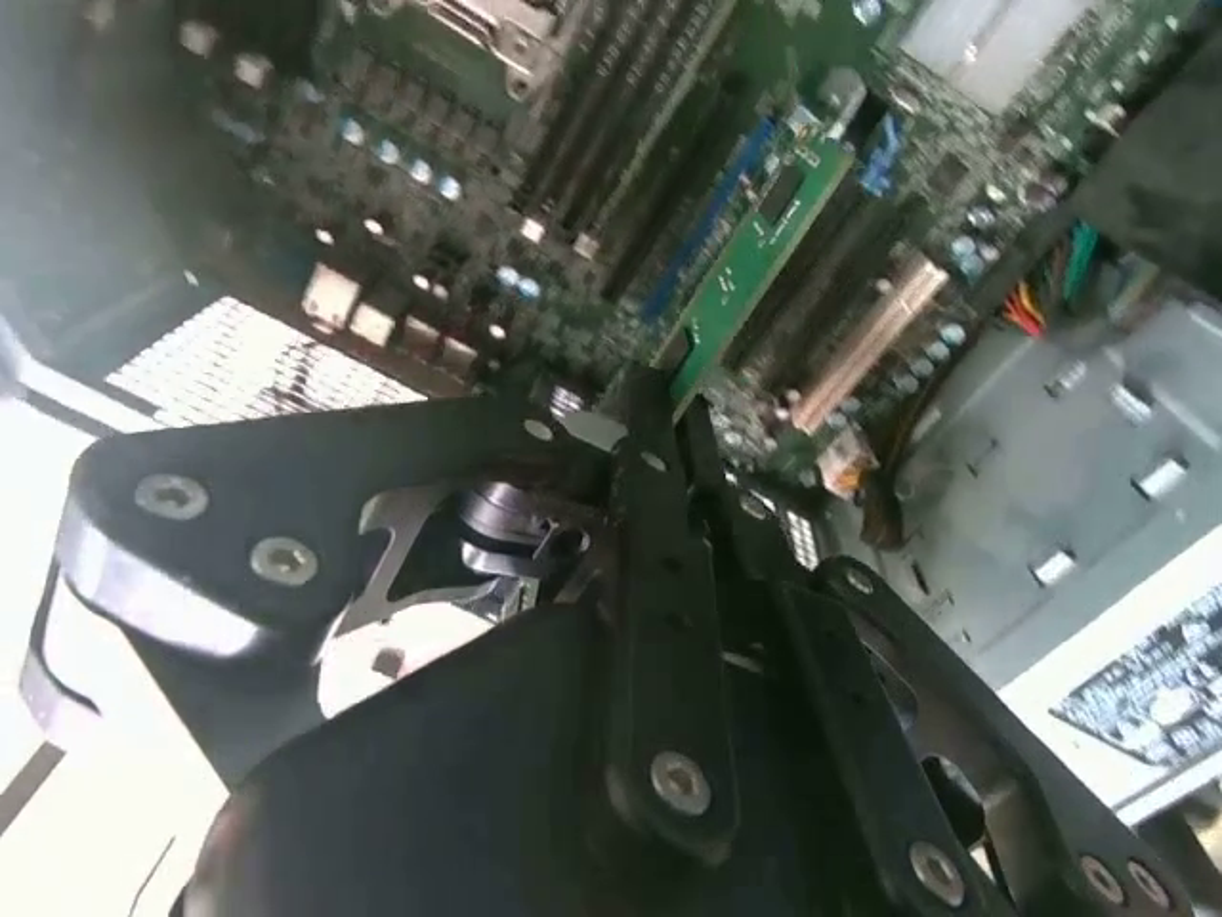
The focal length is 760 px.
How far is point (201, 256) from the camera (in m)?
0.30
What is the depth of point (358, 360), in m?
0.31
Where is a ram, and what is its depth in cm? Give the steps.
Position in the image: (764, 251)
Edges: (674, 371), (827, 142)
Size in the image = √((827 - 674)² + (371 - 142)²) = 275 px
Real size ≈ 5.3 cm
Depth = focal length · real size / size in the image = 760 · 5.3 / 275 = 14.6 cm
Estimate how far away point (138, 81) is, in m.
0.27
